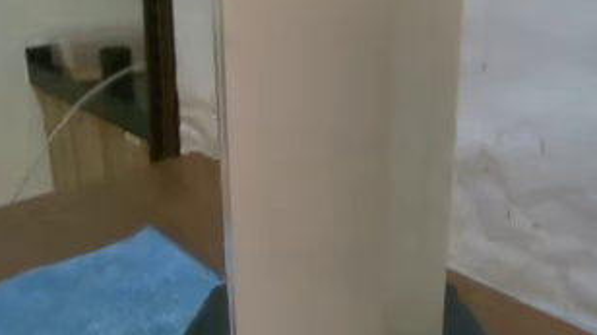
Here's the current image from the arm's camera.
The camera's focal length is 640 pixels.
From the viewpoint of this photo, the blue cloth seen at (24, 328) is 606 millimetres away.
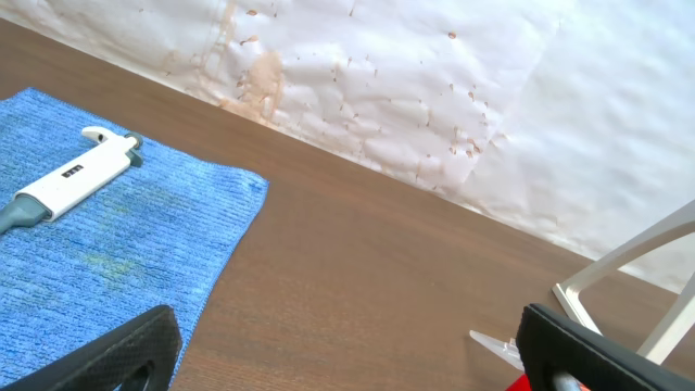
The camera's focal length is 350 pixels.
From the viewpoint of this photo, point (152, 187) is 362 millimetres away.
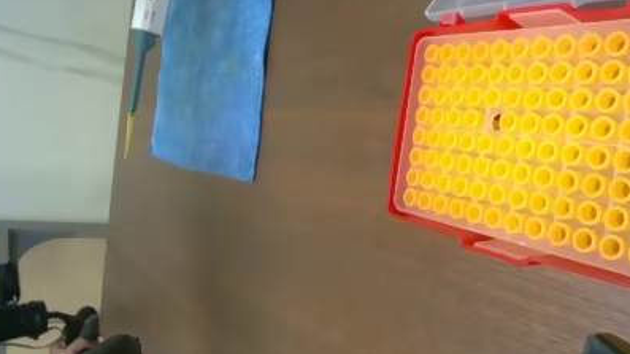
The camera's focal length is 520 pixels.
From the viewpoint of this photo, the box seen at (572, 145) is 167 millimetres away.
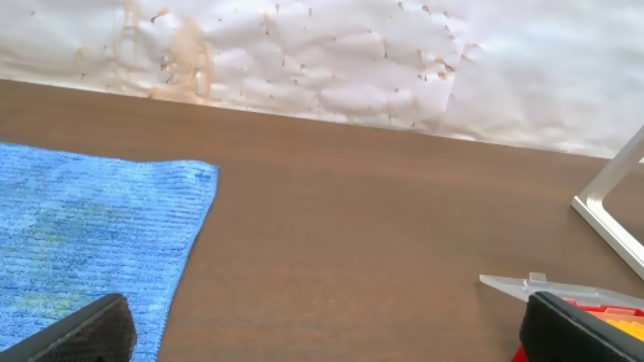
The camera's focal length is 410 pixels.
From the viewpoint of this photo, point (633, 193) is 591 millimetres away.
